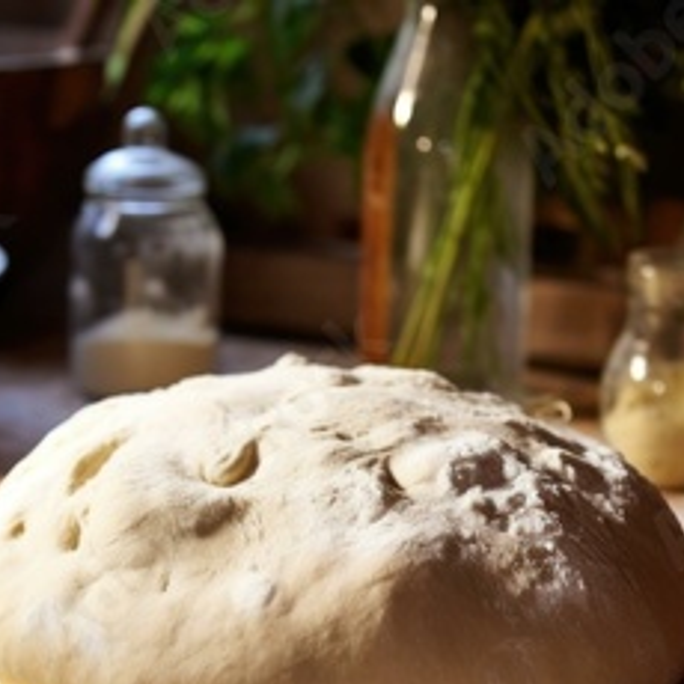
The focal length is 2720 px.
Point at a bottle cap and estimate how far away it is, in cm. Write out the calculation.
Position in the image: (144, 165)
Opposite edges: (93, 162), (203, 173)
Span in the image = √((203 - 93)² + (173 - 162)²) = 111 px
Actual span ≈ 5.6 cm
Depth = focal length × actual span / span in the image = 2720 × 5.6 / 111 = 137.2 cm
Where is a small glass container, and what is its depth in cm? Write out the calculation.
Position in the image: (144, 266)
Opposite edges: (135, 391), (150, 108)
Span in the image = √((150 - 135)² + (391 - 108)²) = 283 px
Actual span ≈ 14.5 cm
Depth = focal length × actual span / span in the image = 2720 × 14.5 / 283 = 139.4 cm
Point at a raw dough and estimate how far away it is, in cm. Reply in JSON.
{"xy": [328, 572], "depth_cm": 101.1}
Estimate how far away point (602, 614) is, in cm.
102.5
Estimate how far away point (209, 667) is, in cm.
100.3
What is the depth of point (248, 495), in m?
1.048
